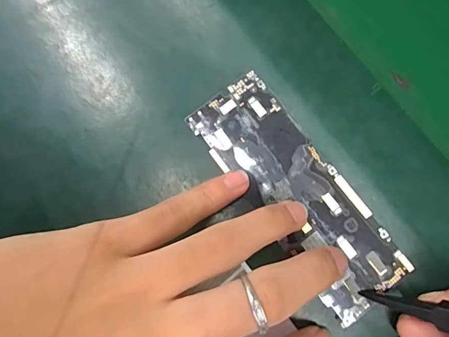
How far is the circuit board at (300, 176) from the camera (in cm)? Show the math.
Opposite edges: (211, 100), (369, 308)
Physical size ~ 13.0 cm
Size in the image = sqrt((369 - 211)**2 + (308 - 100)**2) = 261 px
Focal length ~ 410 px
Distance from the camera = focal length * physical size / size in the image = 410 * 13.0 / 261 = 20.4 cm
